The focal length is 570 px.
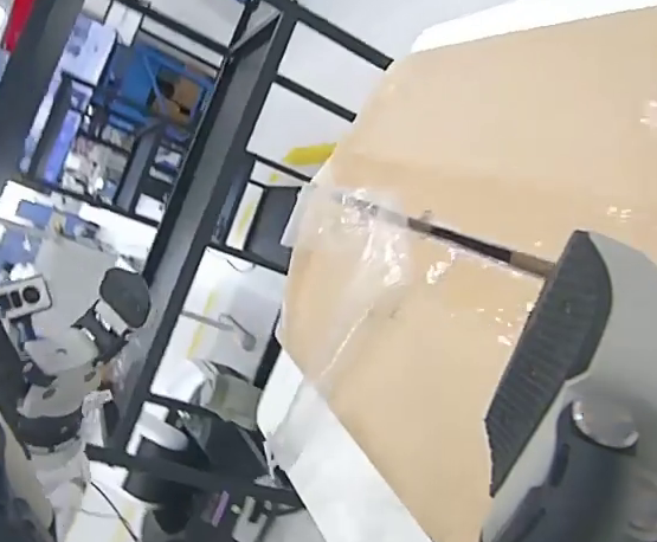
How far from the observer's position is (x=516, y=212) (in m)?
0.256

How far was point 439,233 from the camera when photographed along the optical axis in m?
0.321

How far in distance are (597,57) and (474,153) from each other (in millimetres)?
76

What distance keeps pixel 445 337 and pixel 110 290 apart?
0.989 feet

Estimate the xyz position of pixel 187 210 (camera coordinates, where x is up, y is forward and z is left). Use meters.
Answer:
(0.097, 1.035, 0.265)

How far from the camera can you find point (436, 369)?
28.1 centimetres

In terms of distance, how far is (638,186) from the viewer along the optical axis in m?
0.206

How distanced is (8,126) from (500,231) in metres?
0.810

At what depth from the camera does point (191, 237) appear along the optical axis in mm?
879

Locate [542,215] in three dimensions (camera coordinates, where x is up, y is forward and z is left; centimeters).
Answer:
(2.0, 24.1, -8.7)

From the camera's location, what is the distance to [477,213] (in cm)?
28.1

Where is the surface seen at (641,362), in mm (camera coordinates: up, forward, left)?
(-12, 77, -40)

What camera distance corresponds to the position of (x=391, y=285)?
1.094 feet

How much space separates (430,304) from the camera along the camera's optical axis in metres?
0.297

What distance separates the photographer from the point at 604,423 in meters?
0.072
